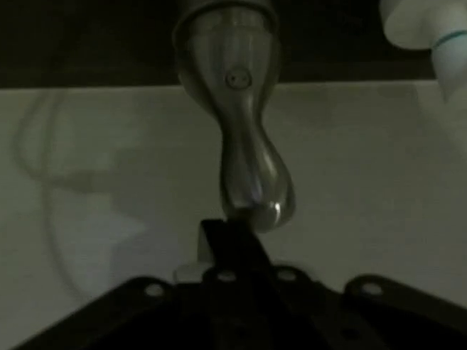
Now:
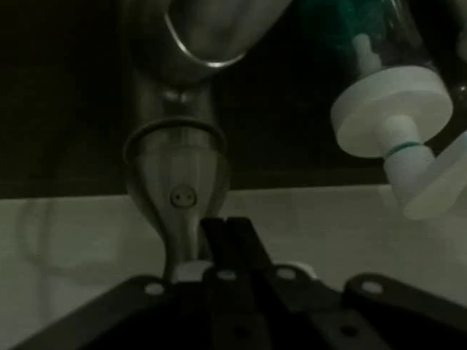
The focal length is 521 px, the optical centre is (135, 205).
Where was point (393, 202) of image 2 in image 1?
[434, 96]
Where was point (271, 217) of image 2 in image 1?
[306, 111]
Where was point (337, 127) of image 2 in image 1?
[386, 15]
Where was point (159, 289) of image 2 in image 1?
on the gripper
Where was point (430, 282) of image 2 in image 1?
[457, 177]
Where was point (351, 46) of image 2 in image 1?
out of view
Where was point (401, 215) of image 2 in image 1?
[435, 112]
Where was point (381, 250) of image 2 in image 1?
[412, 146]
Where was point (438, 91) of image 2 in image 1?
out of view
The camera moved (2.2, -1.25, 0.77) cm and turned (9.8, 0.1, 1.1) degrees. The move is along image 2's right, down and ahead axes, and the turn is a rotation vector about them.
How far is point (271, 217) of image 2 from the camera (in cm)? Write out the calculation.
Match in image 1: (306, 111)
Lens distortion: small
Without the rotation = (306, 111) rotated by (-9.8, -0.1, -1.1) degrees = (301, 198)
Parallax in x = 301 - 271 = 30 px
Pixels from centre = 301 - 135 = 166 px
Depth = (focal length * move right - pixels from centre * move ahead) / parallax = (521 * 2.2 - 166 * 0.77) / 30 = (1146.2 - 127.82) / 30 = 1018.38 / 30 = 33.9 cm
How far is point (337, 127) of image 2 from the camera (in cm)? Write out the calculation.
Match in image 1: (386, 15)
Lens distortion: small
Without the rotation = (386, 15) rotated by (-9.8, -0.1, -1.1) degrees = (371, 107)
Parallax in x = 371 - 337 = 34 px
Pixels from centre = 371 - 135 = 236 px
Depth = (focal length * move right - pixels from centre * move ahead) / parallax = (521 * 2.2 - 236 * 0.77) / 34 = (1146.2 - 181.72) / 34 = 964.48 / 34 = 28.4 cm
